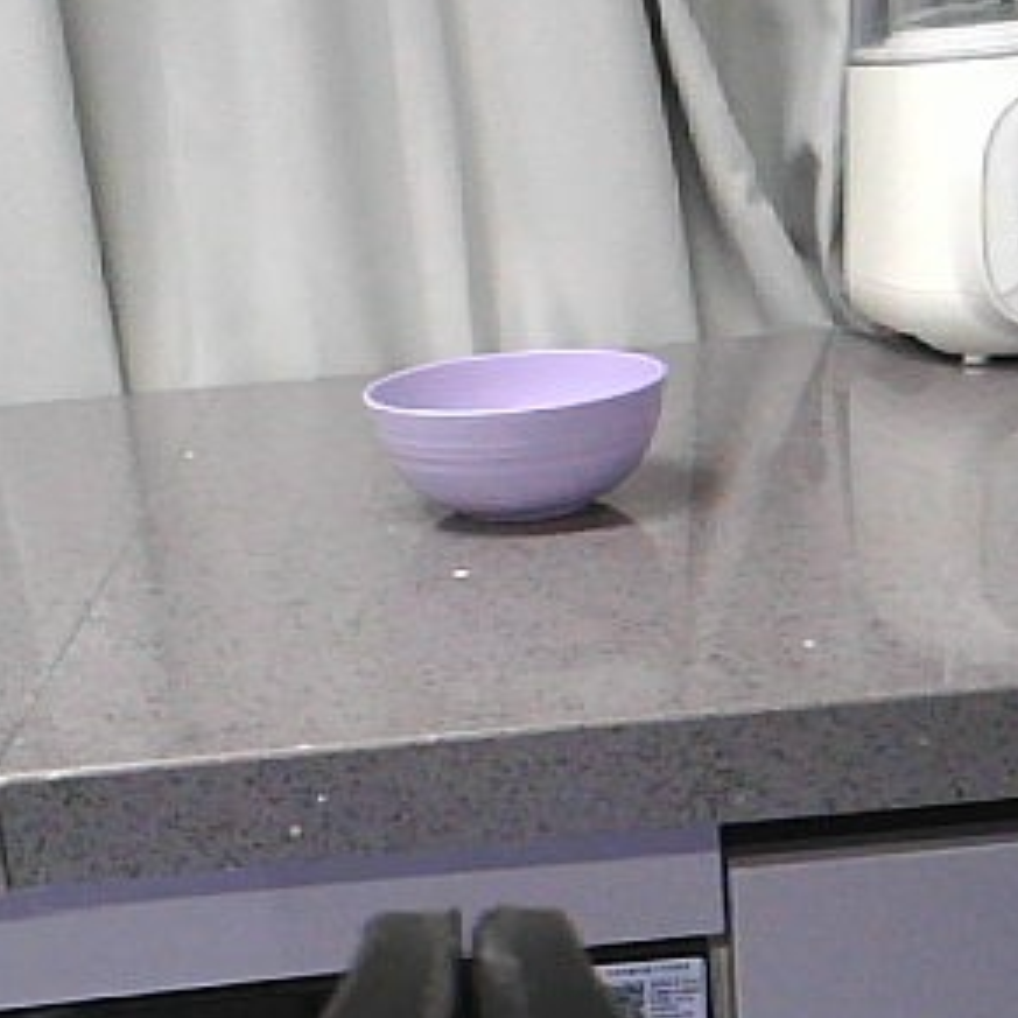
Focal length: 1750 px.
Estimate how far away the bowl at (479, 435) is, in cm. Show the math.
Physical size ≈ 11.6 cm
Endpoints: (379, 435), (652, 435)
Size in pixels = 652 - 379 = 273 px
Distance = focal length * physical size / size in pixels = 1750 * 11.6 / 273 = 74.4 cm
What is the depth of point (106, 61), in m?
1.116
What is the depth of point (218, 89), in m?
1.124
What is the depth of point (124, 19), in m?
1.116
